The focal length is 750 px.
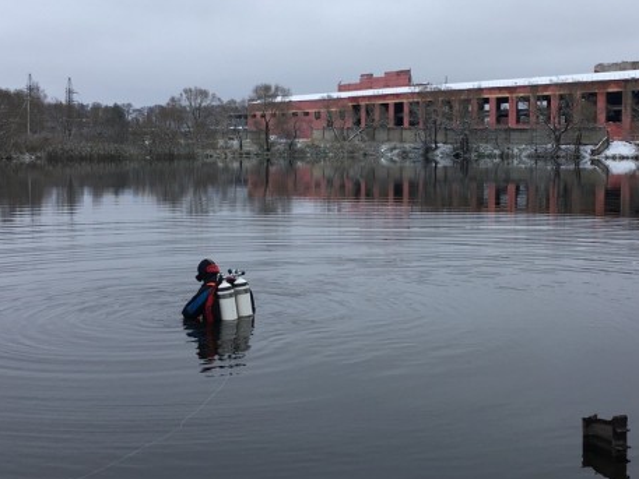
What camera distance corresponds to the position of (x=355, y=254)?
18.5 m

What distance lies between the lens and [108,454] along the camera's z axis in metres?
7.49

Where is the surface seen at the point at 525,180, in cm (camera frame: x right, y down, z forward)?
(1402, -399, 5031)

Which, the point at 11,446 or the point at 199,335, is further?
the point at 199,335

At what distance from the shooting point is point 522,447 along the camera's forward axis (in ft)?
24.1

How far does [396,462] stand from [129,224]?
64.3ft

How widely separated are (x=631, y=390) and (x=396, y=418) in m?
2.95

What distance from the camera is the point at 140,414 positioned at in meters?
8.41

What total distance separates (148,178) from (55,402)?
47040 mm

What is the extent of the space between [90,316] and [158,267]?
4337mm

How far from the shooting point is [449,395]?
8732 mm

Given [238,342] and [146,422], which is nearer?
[146,422]

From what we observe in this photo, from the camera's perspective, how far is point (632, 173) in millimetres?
57552

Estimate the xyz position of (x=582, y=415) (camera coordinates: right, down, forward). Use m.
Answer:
(2.85, 1.90, 8.10)

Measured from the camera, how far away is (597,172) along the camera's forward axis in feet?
200

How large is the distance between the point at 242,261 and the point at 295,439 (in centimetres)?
1028

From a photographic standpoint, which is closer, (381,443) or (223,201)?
(381,443)

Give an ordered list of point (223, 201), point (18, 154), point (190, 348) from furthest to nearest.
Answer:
1. point (18, 154)
2. point (223, 201)
3. point (190, 348)

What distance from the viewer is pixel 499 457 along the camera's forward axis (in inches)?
281

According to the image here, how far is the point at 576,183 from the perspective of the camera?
4682 cm

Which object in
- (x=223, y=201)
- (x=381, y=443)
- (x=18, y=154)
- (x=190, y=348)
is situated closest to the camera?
(x=381, y=443)

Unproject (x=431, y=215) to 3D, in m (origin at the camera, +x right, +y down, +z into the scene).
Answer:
(4.19, -0.89, 27.90)

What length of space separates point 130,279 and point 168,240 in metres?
5.74
